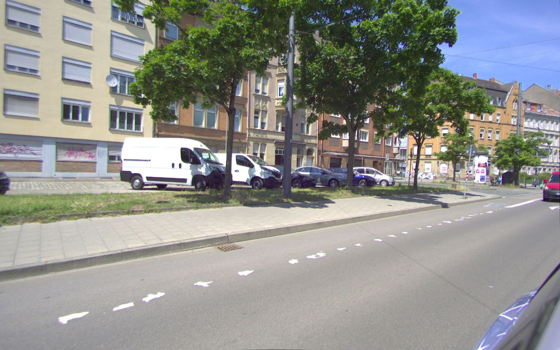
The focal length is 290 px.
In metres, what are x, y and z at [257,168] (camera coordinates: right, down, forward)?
(-0.99, -0.16, 15.17)

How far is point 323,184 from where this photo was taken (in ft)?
64.8

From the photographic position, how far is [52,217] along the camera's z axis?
649cm

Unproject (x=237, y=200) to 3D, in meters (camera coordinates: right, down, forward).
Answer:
(-1.33, 0.94, 9.90)

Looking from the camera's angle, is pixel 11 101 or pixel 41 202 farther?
pixel 11 101

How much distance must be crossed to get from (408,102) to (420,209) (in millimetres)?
7508

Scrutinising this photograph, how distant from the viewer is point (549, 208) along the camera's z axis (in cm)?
1236

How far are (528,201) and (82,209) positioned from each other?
20.5 meters

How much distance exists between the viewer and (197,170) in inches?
514

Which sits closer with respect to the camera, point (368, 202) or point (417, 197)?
point (368, 202)

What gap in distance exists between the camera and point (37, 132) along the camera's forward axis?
19.5 m

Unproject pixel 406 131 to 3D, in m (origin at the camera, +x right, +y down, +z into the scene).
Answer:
(8.08, -2.40, 17.94)

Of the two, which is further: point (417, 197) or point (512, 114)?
point (512, 114)

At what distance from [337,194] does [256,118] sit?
23.2 metres

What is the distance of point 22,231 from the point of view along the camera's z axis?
5.55 metres

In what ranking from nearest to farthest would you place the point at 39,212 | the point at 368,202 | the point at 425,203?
the point at 39,212
the point at 368,202
the point at 425,203

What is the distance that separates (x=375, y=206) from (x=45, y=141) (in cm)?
2176

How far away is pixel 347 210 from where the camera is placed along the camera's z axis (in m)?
9.78

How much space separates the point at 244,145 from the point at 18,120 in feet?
58.3

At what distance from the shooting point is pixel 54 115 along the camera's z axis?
65.9 feet

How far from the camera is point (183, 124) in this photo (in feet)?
85.5

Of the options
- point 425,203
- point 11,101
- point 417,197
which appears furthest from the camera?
point 11,101

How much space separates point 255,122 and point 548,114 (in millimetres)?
71144
